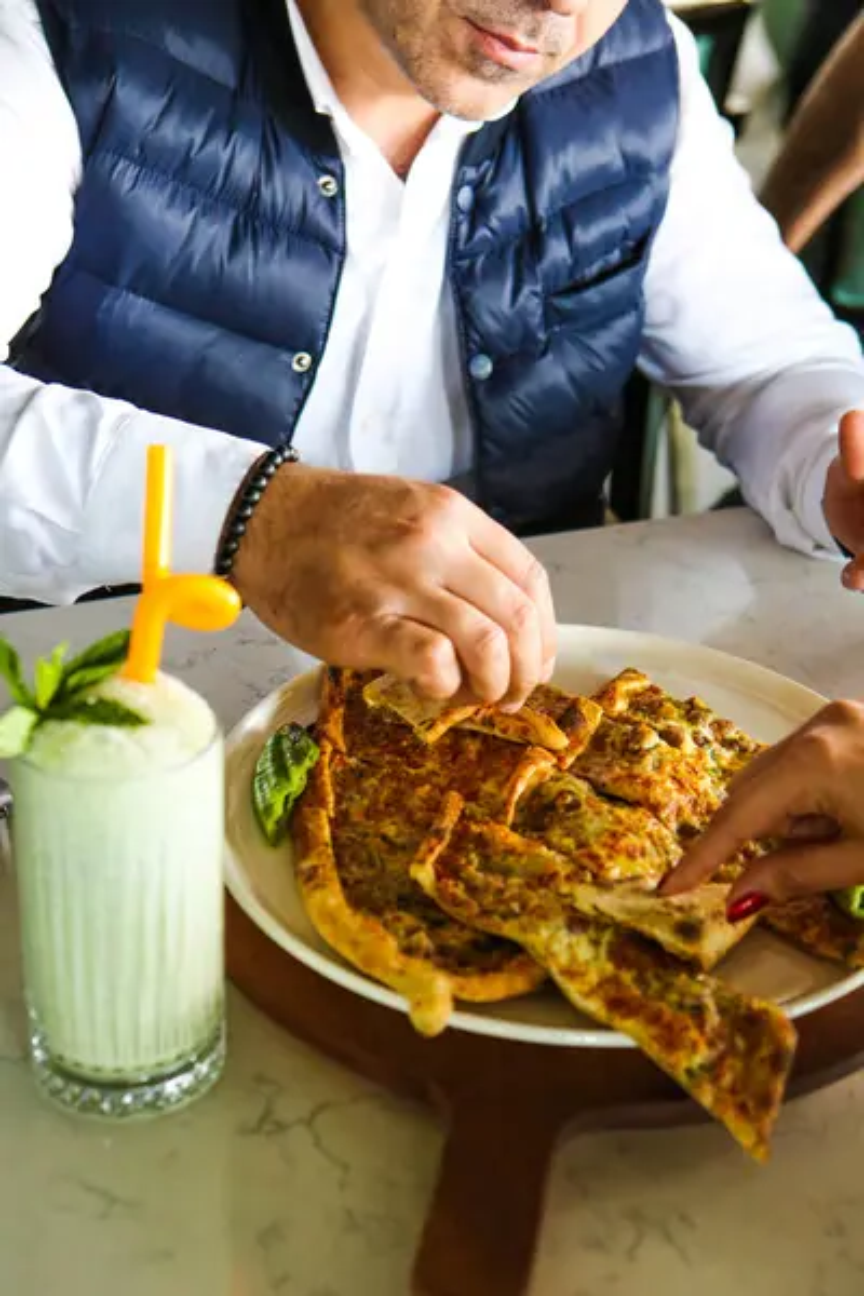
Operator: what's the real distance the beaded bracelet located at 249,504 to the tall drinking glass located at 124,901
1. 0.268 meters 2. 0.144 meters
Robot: 1. 0.268 meters
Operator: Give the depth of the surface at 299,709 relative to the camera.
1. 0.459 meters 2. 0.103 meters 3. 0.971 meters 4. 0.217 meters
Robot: 3. 0.971 meters
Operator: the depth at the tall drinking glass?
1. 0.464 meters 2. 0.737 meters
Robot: 2. 0.737 meters
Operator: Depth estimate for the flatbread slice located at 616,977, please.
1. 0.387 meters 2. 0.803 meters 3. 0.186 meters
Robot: 2. 0.803 meters
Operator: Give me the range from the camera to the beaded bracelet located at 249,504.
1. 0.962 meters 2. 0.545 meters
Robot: 1. 0.962 meters
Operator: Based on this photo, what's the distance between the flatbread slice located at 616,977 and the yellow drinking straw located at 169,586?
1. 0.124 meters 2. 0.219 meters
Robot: 2. 0.219 meters
